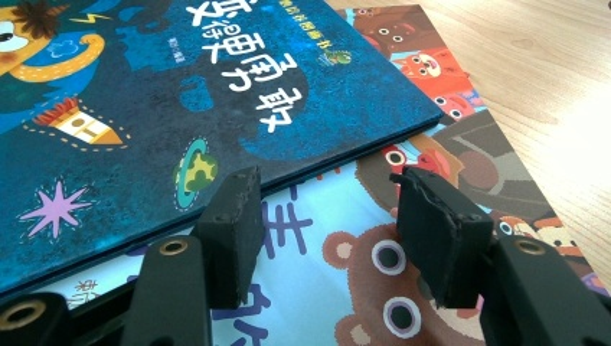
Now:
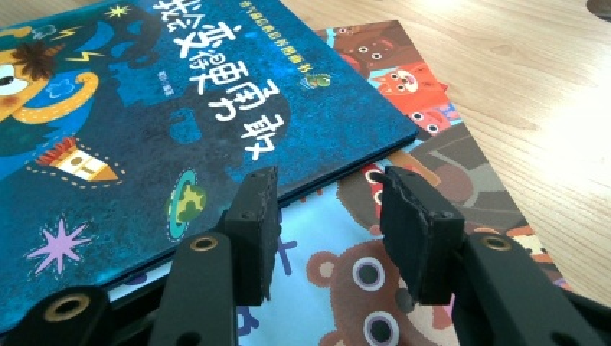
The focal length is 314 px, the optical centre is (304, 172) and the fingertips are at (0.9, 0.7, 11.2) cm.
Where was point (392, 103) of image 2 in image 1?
[415, 84]
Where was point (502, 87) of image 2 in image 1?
[523, 80]
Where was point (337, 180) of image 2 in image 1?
[356, 160]
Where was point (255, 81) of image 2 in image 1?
[272, 54]
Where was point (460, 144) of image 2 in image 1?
[484, 131]
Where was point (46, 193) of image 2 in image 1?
[44, 154]
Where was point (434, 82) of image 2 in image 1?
[457, 68]
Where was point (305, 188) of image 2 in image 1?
[322, 164]
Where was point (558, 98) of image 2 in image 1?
[581, 95]
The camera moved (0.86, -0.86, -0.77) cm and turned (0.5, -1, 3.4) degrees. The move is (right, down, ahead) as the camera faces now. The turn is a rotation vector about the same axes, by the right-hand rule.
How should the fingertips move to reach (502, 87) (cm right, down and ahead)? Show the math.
Match in image 1: (523, 80)
Lens distortion: small
Corrected for the turn = (523, 80) rotated by (-0.5, 1, -3.4) degrees = (525, 69)
Disparity in x = 525 - 502 = 23 px
Pixels from centre = 525 - 304 = 221 px
Depth = (focal length × move right - pixels from centre × move ahead) / disparity = (314 × 0.86 - 221 × (-0.77)) / 23 = (270.04 - (-170.17)) / 23 = 440.21 / 23 = 19.1 cm
Right of the camera = (x - centre x) × depth / focal length = (502 - 304) × 19.1 / 314 = 12.0 cm
Down from the camera = (y - centre y) × depth / focal length = (87 - 172) × 19.1 / 314 = -5.2 cm
Offset = (right, down, depth) - fingertips = (12.0, -5.2, 19.1) - (0.9, 0.7, 11.2) = (11.1, -5.9, 7.9) cm
Between the fingers? no
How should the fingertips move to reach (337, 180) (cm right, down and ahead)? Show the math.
Match in image 1: (356, 160)
Lens distortion: small
Corrected for the turn = (356, 160) rotated by (-0.5, 1, -3.4) degrees = (361, 159)
Disparity in x = 361 - 337 = 24 px
Pixels from centre = 361 - 304 = 57 px
Depth = (focal length × move right - pixels from centre × move ahead) / disparity = (314 × 0.86 - 57 × (-0.77)) / 24 = (270.04 - (-43.89)) / 24 = 313.93 / 24 = 13.1 cm
Right of the camera = (x - centre x) × depth / focal length = (337 - 304) × 13.1 / 314 = 1.4 cm
Down from the camera = (y - centre y) × depth / focal length = (180 - 172) × 13.1 / 314 = 0.3 cm
Offset = (right, down, depth) - fingertips = (1.4, 0.3, 13.1) - (0.9, 0.7, 11.2) = (0.5, -0.4, 1.9) cm
Between the fingers? no
